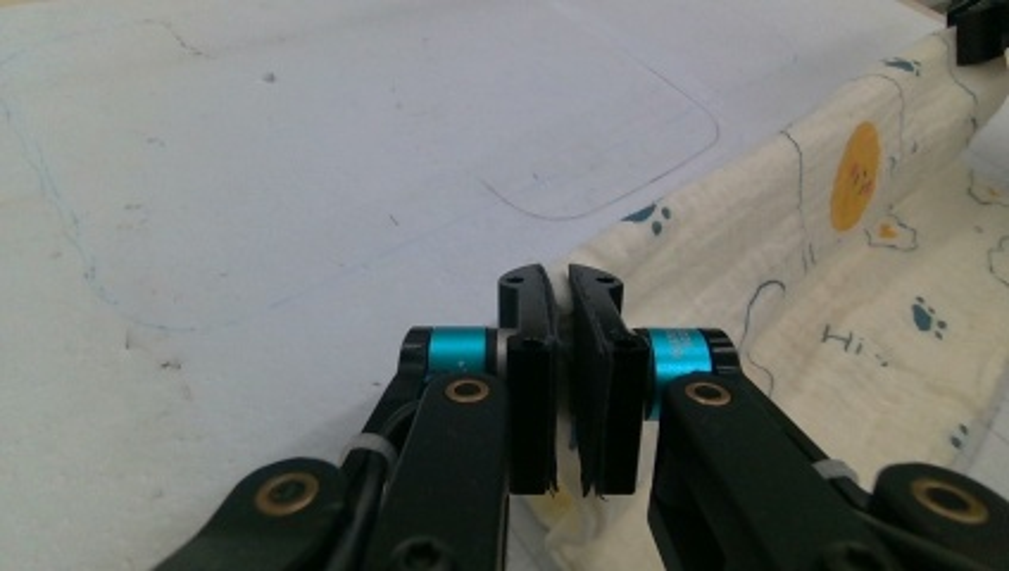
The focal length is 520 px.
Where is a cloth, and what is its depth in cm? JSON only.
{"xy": [829, 251], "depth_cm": 20.3}
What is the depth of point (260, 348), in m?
0.152
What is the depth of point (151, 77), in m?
0.217
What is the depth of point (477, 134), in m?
0.231
